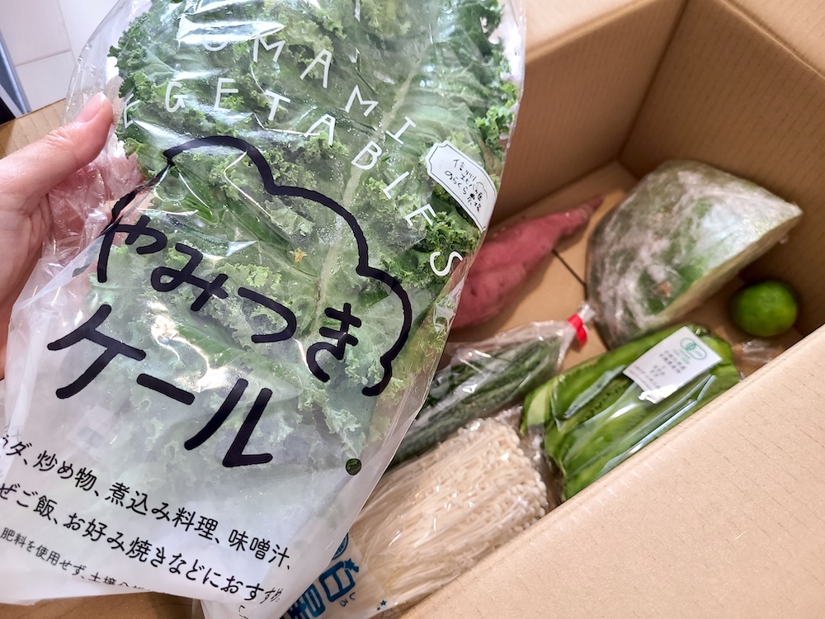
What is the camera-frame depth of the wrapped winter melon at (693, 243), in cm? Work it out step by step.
Edge pixels: (609, 348), (792, 203)
Actual size parallel to the image plane ≈ 20.4 cm
Size in pixels = sqrt((792 - 609)^2 + (348 - 203)^2) = 233 px
Focal length ≈ 620 px
Depth = focal length * actual size / size in pixels = 620 * 20.4 / 233 = 54.3 cm
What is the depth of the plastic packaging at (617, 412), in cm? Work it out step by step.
Edge pixels: (546, 457), (724, 339)
Actual size parallel to the image plane ≈ 17.2 cm
Size in pixels = sqrt((724 - 546)^2 + (457 - 339)^2) = 214 px
Depth = focal length * actual size / size in pixels = 620 * 17.2 / 214 = 49.8 cm
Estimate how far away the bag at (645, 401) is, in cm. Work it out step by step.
Edge pixels: (547, 458), (722, 339)
Actual size parallel to the image plane ≈ 17.0 cm
Size in pixels = sqrt((722 - 547)^2 + (458 - 339)^2) = 212 px
Depth = focal length * actual size / size in pixels = 620 * 17.0 / 212 = 49.7 cm
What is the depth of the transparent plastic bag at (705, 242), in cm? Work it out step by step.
Edge pixels: (607, 347), (790, 202)
Actual size parallel to the image plane ≈ 20.4 cm
Size in pixels = sqrt((790 - 607)^2 + (347 - 202)^2) = 233 px
Depth = focal length * actual size / size in pixels = 620 * 20.4 / 233 = 54.3 cm
